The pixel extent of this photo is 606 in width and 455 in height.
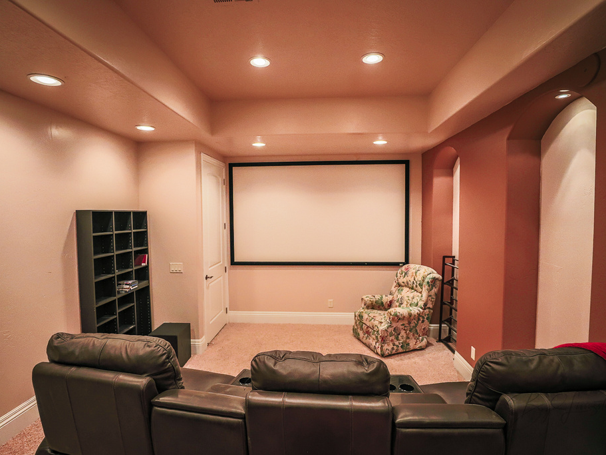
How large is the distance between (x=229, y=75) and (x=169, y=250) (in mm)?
2067

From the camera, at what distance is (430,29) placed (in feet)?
6.49

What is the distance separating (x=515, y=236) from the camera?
243cm

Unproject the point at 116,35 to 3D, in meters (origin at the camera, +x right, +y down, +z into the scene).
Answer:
(-1.09, -1.12, 1.72)

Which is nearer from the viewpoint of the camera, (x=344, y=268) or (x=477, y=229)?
(x=477, y=229)

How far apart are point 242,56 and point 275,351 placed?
209 cm

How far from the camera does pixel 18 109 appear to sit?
6.89 feet

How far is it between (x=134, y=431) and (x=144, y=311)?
247cm

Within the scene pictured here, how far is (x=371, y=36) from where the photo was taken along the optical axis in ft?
6.70

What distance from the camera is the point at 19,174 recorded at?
6.99ft

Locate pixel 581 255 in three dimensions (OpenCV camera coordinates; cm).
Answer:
(188, 19, 208)

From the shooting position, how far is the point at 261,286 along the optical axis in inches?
179

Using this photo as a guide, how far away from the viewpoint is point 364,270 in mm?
4428

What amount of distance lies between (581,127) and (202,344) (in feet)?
13.1

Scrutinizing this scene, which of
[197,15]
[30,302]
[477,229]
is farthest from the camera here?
[477,229]

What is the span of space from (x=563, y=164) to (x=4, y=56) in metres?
3.50

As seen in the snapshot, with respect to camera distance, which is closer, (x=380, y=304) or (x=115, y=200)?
(x=115, y=200)

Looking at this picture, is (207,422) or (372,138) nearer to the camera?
(207,422)

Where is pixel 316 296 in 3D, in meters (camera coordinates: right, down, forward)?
(0.20, 1.03, 4.49)

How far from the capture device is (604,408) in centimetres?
114

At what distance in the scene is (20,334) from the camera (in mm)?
2148

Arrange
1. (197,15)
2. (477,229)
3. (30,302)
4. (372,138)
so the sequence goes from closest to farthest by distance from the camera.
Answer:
1. (197,15)
2. (30,302)
3. (477,229)
4. (372,138)

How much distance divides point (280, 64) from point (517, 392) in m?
2.51
